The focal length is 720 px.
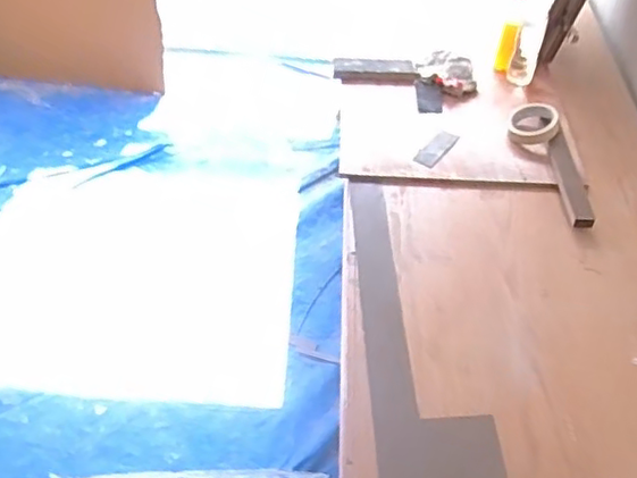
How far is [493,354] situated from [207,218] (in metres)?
1.227

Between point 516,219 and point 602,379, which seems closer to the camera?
point 602,379

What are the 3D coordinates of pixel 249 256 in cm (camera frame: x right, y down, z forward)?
(-19.1, 4.8, 201.1)

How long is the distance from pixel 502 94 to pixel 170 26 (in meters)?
1.580

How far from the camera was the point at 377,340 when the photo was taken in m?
1.040

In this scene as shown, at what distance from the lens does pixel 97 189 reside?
2139 millimetres

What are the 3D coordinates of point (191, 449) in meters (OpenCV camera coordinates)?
(-0.276, 0.458, 1.564)

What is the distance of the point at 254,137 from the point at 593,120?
123.1 centimetres

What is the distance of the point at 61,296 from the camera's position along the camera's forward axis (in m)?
1.966

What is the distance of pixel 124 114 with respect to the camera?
2.409 m

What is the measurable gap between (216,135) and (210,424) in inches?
41.57

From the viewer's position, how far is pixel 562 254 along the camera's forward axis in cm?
117.6

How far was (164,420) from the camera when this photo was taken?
1642 mm

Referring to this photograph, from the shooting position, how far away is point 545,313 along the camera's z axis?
3.596 feet

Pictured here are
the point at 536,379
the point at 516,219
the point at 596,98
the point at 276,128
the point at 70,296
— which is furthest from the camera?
the point at 276,128

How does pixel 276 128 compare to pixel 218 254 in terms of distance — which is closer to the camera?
pixel 218 254

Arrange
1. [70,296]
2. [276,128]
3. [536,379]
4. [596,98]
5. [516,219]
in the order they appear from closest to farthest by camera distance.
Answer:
1. [536,379]
2. [516,219]
3. [596,98]
4. [70,296]
5. [276,128]

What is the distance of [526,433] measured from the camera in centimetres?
94.4

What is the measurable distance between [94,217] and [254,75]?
855 mm

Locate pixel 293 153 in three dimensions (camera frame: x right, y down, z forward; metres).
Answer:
(-0.080, -0.275, 2.361)

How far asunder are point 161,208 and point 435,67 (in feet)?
3.131

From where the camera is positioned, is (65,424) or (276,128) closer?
(65,424)

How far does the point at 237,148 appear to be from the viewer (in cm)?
234.0
